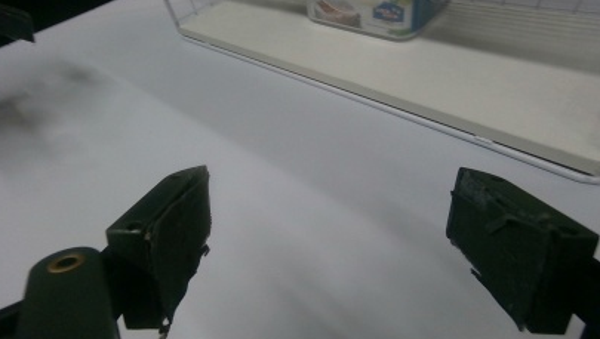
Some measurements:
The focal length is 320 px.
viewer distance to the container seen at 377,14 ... 0.258 meters
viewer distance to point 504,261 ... 0.074 meters
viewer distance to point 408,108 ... 0.221 meters
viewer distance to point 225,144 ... 0.237 meters
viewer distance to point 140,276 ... 0.064 meters
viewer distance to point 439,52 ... 0.248 meters
